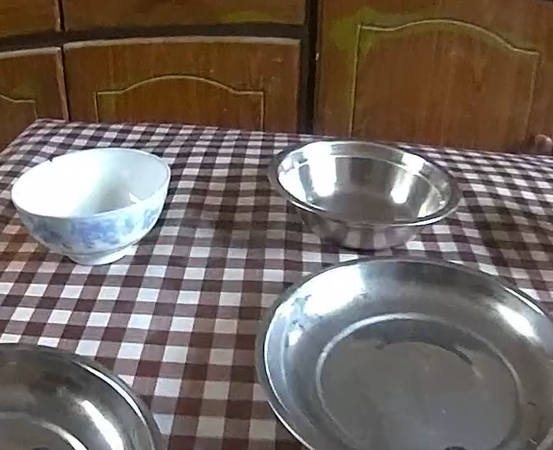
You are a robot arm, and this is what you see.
Question: At what distance from the camera does the point at (42, 29) appear?
A. 431 millimetres B. 822 millimetres C. 226 millimetres
Answer: B.

Question: Identify the one closer to the camera: the point at (541, 373) or the point at (31, 113).
A. the point at (31, 113) B. the point at (541, 373)
Answer: B.

Question: which is deeper the point at (232, 96) or the point at (80, 233)
A. the point at (232, 96) B. the point at (80, 233)
Answer: A.

Question: Which has the larger distance to the camera, the point at (468, 112) or the point at (269, 441)?
A. the point at (269, 441) B. the point at (468, 112)
Answer: B.

Question: Give an estimate of the distance between the point at (269, 441) and the point at (42, 29).
A. 1086 millimetres B. 765 millimetres C. 1542 millimetres
Answer: B.

Question: distance from the point at (232, 96) to the point at (31, 113)?
A. 335 millimetres B. 191 millimetres C. 109 millimetres
Answer: A.

Question: how far the point at (468, 112) from the point at (541, 373)
A. 553 millimetres B. 127 millimetres C. 264 millimetres D. 61 millimetres
Answer: A.

